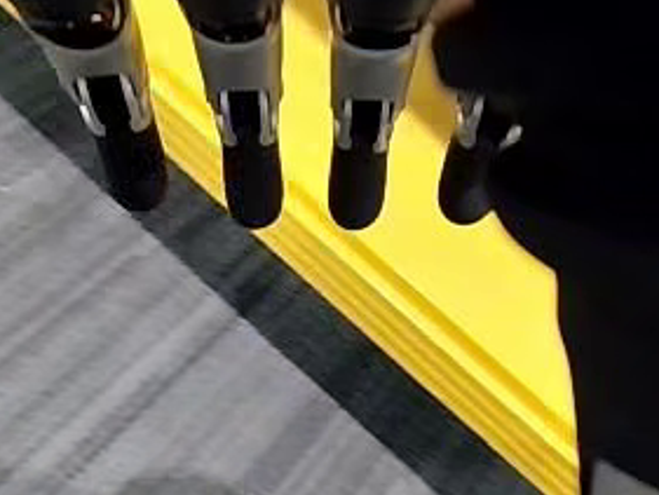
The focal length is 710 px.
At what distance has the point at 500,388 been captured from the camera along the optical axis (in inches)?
16.04

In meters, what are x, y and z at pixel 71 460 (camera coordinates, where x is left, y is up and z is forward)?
(0.186, -0.152, 0.491)

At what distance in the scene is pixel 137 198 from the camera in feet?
0.567

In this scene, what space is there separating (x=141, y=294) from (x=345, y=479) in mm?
226

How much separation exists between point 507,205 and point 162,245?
22.83 inches

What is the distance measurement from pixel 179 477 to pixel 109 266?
18.9 cm

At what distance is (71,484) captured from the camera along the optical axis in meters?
0.481

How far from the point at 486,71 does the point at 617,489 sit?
40mm

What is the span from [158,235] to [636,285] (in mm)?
595

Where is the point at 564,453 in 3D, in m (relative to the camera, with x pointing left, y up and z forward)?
(-0.138, -0.120, 0.397)

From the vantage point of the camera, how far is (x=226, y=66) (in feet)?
0.488

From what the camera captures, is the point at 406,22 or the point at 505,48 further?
the point at 406,22

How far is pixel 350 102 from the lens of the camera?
153 millimetres

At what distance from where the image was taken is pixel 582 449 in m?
0.070

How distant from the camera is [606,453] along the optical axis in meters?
0.065

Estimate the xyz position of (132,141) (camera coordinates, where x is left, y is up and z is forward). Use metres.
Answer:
(0.041, 0.021, 0.154)

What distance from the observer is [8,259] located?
568 mm

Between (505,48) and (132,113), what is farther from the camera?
(132,113)

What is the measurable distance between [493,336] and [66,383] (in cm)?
31.8

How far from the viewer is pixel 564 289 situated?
6.3cm
